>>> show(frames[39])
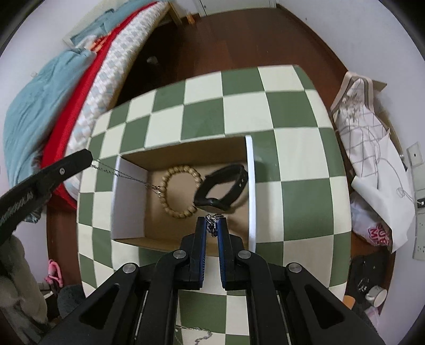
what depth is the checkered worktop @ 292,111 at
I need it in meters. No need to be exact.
0.23
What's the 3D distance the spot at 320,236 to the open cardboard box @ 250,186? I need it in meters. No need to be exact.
0.13
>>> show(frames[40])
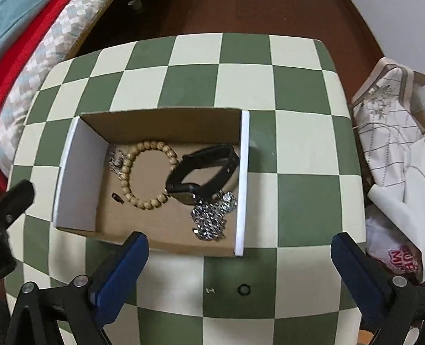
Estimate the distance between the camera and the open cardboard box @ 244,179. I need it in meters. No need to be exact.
0.16
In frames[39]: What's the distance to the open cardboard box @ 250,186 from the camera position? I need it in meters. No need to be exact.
0.15
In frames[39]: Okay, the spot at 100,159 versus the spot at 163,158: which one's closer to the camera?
spot at 163,158
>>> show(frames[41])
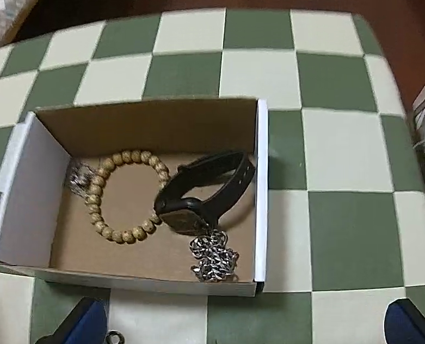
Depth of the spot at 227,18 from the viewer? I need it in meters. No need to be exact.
0.37
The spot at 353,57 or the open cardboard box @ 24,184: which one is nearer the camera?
open cardboard box @ 24,184
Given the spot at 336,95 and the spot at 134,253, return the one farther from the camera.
spot at 336,95
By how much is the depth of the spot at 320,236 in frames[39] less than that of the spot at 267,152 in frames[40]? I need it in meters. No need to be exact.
0.07
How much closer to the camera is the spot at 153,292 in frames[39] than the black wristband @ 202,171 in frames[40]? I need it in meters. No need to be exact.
0.20
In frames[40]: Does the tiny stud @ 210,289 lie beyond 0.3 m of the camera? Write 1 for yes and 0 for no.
0
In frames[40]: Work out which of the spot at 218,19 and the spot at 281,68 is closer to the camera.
spot at 281,68
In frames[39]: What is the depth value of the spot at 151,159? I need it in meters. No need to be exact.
0.22
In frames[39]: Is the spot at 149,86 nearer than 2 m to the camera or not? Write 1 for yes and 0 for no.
1
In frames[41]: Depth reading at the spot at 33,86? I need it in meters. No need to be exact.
0.36
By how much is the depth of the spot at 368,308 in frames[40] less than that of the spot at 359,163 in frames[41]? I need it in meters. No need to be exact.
0.21
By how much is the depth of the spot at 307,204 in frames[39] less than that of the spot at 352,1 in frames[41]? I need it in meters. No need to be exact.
0.86
